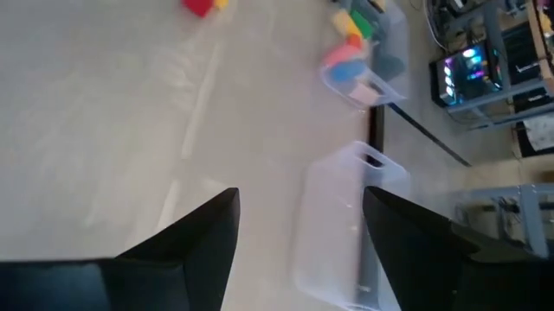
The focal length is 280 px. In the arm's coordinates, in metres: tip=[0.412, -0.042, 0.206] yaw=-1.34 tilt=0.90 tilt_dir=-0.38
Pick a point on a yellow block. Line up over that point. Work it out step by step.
Yellow block: at (344, 25)
Going straight down, the gripper lands at: (158, 232)
Offset right in the image ≈ 0.234 m
Offset up in the image ≈ 0.340 m
Image right, in the arm's axes = (cos(yaw), sin(yaw)) = (cos(-1.34), sin(-1.34)) = (0.229, -0.973)
Image up, in the arm's axes = (-sin(yaw), cos(yaw)) = (0.973, 0.229)
Move = offset right × image right + offset up × image up = 0.234 × (0.229, -0.973) + 0.340 × (0.973, 0.229) = (0.384, -0.150) m
New position = tip + move = (0.412, -0.042) + (0.384, -0.150) = (0.796, -0.192) m
Length of the move = √(0.384² + (-0.150)²) = 0.412 m
Lined up to begin with (within 0.02 m)? 0.412 ≥ 0.02, so no
